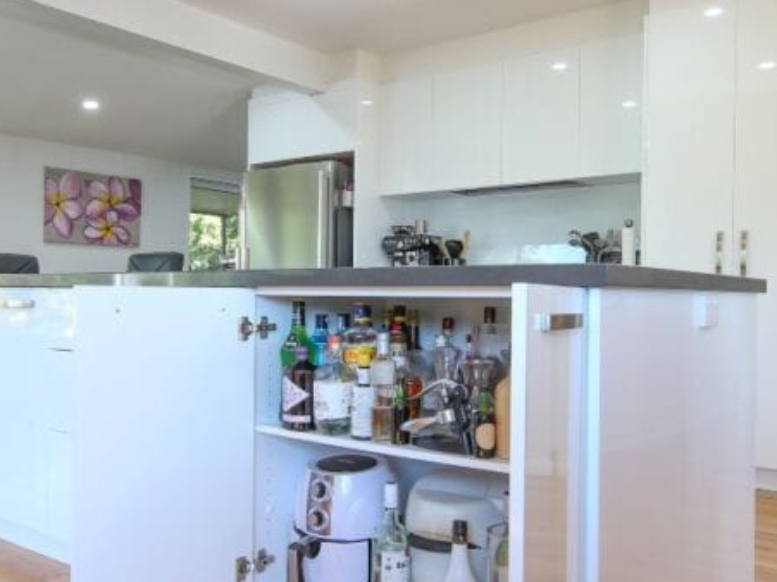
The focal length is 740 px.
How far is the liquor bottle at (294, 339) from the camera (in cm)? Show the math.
Edge pixels: (296, 301), (296, 365)
Real span ≈ 14.6 cm
Span in the image = 365 − 301 = 64 px
Distance from the camera = focal length × real span ÷ span in the image = 740 × 14.6 ÷ 64 = 168.8 cm
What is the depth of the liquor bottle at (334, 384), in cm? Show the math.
Edge pixels: (333, 333), (333, 434)
Real span ≈ 21.0 cm
Span in the image = 434 − 333 = 101 px
Distance from the camera = focal length × real span ÷ span in the image = 740 × 21.0 ÷ 101 = 153.9 cm
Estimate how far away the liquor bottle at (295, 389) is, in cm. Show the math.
Edge pixels: (300, 349), (299, 430)
Real span ≈ 17.8 cm
Span in the image = √((300 − 299)² + (430 − 349)²) = 81 px
Distance from the camera = focal length × real span ÷ span in the image = 740 × 17.8 ÷ 81 = 162.6 cm
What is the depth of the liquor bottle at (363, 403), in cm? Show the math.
Edge pixels: (362, 367), (361, 439)
Real span ≈ 14.3 cm
Span in the image = √((362 − 361)² + (439 − 367)²) = 72 px
Distance from the camera = focal length × real span ÷ span in the image = 740 × 14.3 ÷ 72 = 147.0 cm
